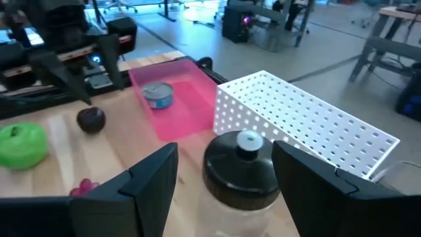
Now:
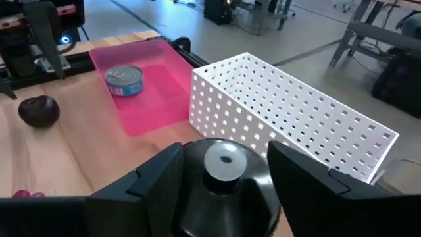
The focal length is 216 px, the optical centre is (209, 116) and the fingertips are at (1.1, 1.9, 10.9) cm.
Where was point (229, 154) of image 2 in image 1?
[252, 136]
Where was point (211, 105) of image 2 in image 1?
[233, 115]
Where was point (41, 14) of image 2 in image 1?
[109, 44]
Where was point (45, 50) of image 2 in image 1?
[111, 70]
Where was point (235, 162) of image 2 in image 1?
[256, 140]
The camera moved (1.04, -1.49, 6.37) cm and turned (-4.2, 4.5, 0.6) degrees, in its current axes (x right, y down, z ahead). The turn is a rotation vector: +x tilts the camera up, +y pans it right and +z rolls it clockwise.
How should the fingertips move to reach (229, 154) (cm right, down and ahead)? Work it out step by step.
Match in image 1: (252, 136)
Lens distortion: small
Corrected for the turn = (252, 136) rotated by (4.2, -4.5, -0.6) degrees = (235, 120)
Disparity in y = 120 - 154 = -34 px
Pixels from centre = 120 - 116 = 4 px
Depth = (focal length * move down - pixels from centre * move ahead) / disparity = (216 * (-1.49) - 4 * 6.37) / (-34) = (-321.84 - 25.48) / (-34) = -347.32 / (-34) = 10.2 cm
Right of the camera = (x - centre x) * depth / focal length = (229 - 209) * 10.2 / 216 = 0.9 cm
Down from the camera = (y - centre y) * depth / focal length = (154 - 116) * 10.2 / 216 = 1.8 cm
Offset = (right, down, depth) - fingertips = (0.9, 1.8, 10.2) - (1.1, 1.9, 10.9) = (-0.2, -0.1, -0.7) cm
Would the fingertips close on that exact spot? yes
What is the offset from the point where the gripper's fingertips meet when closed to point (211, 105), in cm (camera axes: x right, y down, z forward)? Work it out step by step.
Match in image 1: (233, 115)
Lens distortion: small
Corrected for the turn = (233, 115) rotated by (4.2, -4.5, -0.6) degrees = (216, 99)
Disparity in y = 99 - 105 = -6 px, too small to triangulate
Depth by eye ≈ 35.3 cm
Right of the camera ≈ 0.3 cm
Down from the camera ≈ -2.0 cm
Offset = (right, down, depth) - fingertips = (0.3, -2.0, 35.3) - (1.1, 1.9, 10.9) = (-0.8, -3.9, 24.4) cm
Would the fingertips close on that exact spot? no
